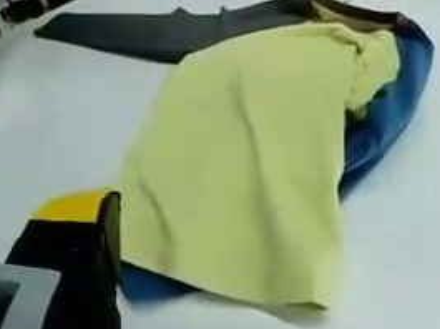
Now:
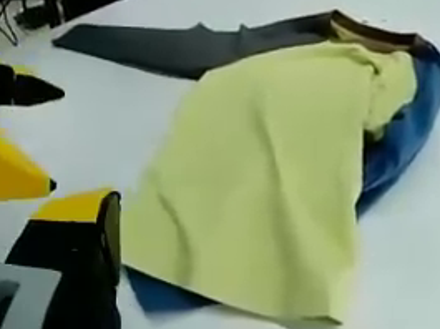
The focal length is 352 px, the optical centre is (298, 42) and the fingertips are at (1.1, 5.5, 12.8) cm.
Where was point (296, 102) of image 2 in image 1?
[277, 83]
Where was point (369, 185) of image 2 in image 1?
[351, 165]
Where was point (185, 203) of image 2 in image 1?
[165, 188]
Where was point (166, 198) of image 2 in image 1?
[147, 184]
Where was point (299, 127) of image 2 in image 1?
[280, 108]
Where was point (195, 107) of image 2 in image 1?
[174, 91]
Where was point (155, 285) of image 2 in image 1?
[138, 273]
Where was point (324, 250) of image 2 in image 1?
[307, 233]
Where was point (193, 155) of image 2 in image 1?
[173, 139]
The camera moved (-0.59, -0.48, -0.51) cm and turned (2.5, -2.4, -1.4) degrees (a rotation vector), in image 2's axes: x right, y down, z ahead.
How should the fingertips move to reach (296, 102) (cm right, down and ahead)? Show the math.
Same point in image 1: (277, 83)
Lens distortion: small
Without the rotation = (277, 83) rotated by (-2.5, 2.4, 1.4) degrees = (291, 98)
Shift in x = 291 - 296 = -5 px, too small to triangulate
Depth ≈ 34.1 cm
Right of the camera = (x - centre x) × depth / focal length = (296 - 298) × 34.1 / 352 = -0.2 cm
Down from the camera = (y - centre y) × depth / focal length = (102 - 42) × 34.1 / 352 = 5.8 cm
Offset = (right, down, depth) - fingertips = (-0.2, 5.8, 34.1) - (1.1, 5.5, 12.8) = (-1.3, 0.3, 21.3) cm
Between the fingers? no
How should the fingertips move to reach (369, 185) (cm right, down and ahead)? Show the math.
Same point in image 1: (351, 165)
Lens distortion: too large to triangulate
Depth ≈ 23.5 cm
Right of the camera ≈ 5.1 cm
Down from the camera ≈ 10.2 cm
Offset = (right, down, depth) - fingertips = (5.1, 10.2, 23.5) - (1.1, 5.5, 12.8) = (4.0, 4.7, 10.7) cm
Between the fingers? no
